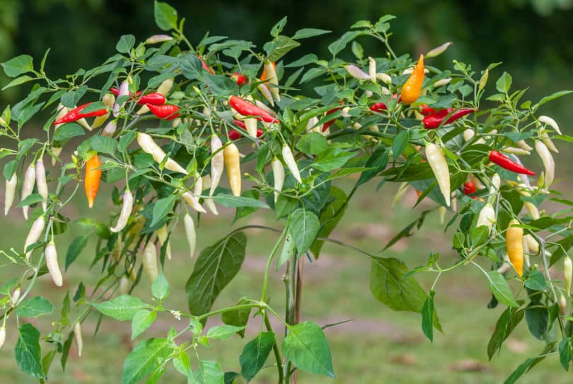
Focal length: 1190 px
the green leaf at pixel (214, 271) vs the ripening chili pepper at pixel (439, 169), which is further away The green leaf.
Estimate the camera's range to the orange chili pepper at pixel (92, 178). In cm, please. About 87 centimetres.
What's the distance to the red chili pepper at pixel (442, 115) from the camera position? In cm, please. About 91 centimetres.
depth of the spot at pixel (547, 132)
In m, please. About 0.88 metres.
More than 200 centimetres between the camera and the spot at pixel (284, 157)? No.
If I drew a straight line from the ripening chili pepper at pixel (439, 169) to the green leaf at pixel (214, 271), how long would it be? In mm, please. About 284 millimetres.
